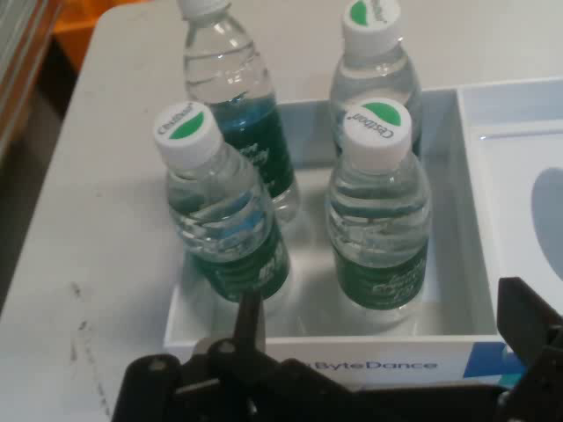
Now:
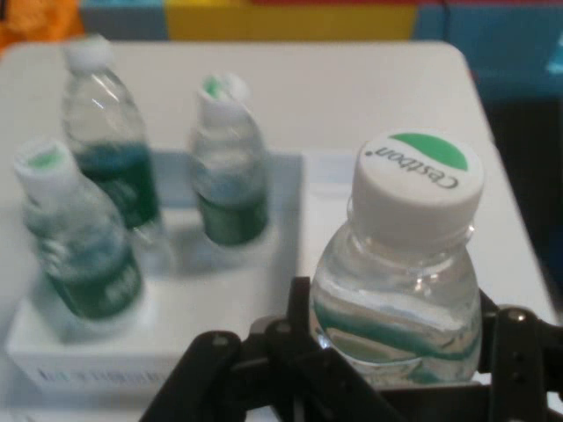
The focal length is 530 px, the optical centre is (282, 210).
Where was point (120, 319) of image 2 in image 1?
[271, 299]
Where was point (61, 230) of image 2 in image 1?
[207, 207]
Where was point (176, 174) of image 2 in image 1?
[305, 131]
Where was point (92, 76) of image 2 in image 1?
[212, 24]
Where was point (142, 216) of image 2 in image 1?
[277, 182]
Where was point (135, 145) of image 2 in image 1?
[264, 100]
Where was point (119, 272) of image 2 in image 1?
[269, 248]
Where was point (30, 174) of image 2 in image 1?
[172, 145]
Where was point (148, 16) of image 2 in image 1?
out of view
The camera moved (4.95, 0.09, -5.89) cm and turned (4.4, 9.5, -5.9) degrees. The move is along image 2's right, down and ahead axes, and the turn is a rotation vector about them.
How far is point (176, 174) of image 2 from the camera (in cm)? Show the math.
Same point in image 1: (305, 131)
Lens distortion: small
Without the rotation = (305, 131) rotated by (-4.4, -9.5, 5.9) degrees = (223, 170)
Shift in x = 223 − 176 = 47 px
Pixels from centre = 223 − 282 = -59 px
Depth = (focal length × move right − pixels from centre × move ahead) / shift = (530 × 4.95 − (-59) × (-5.89)) / 47 = (2623.5 − 347.51) / 47 = 2275.99 / 47 = 48.4 cm
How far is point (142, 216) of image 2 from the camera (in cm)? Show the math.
Same point in image 1: (277, 182)
Lens distortion: small
Without the rotation = (277, 182) rotated by (-4.4, -9.5, 5.9) degrees = (189, 218)
Shift in x = 189 − 142 = 47 px
Pixels from centre = 189 − 282 = -93 px
Depth = (focal length × move right − pixels from centre × move ahead) / shift = (530 × 4.95 − (-93) × (-5.89)) / 47 = (2623.5 − 547.77) / 47 = 2075.73 / 47 = 44.2 cm
